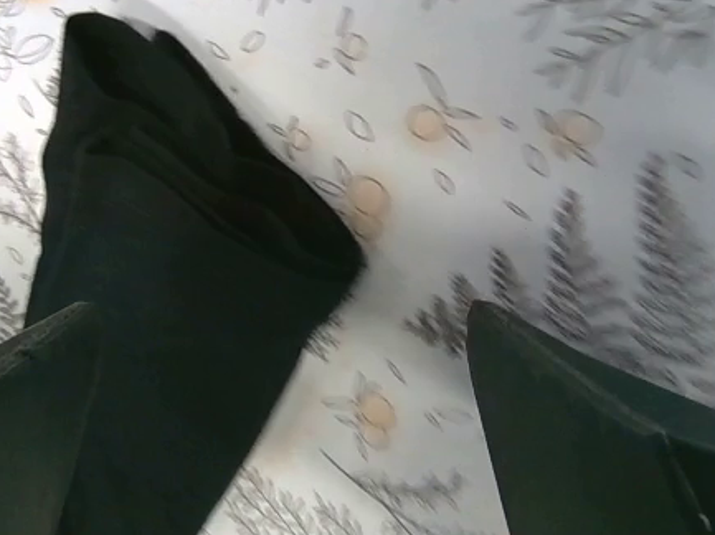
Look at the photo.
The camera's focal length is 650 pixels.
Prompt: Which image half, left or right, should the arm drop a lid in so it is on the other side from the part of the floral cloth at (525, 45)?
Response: left

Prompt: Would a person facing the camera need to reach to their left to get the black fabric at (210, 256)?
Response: no

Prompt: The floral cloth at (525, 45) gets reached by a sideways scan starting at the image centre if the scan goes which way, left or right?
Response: right

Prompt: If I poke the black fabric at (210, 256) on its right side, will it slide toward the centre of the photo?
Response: no

